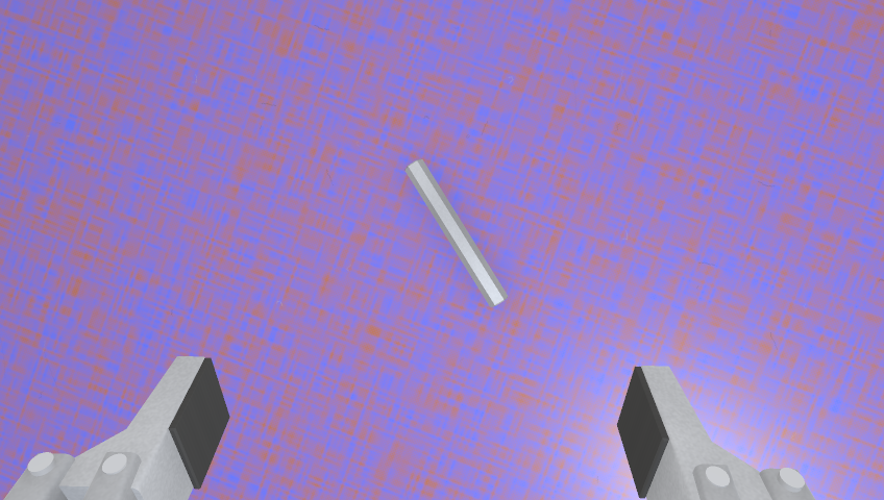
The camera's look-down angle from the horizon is 86°.
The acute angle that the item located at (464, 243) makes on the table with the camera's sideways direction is 58°.
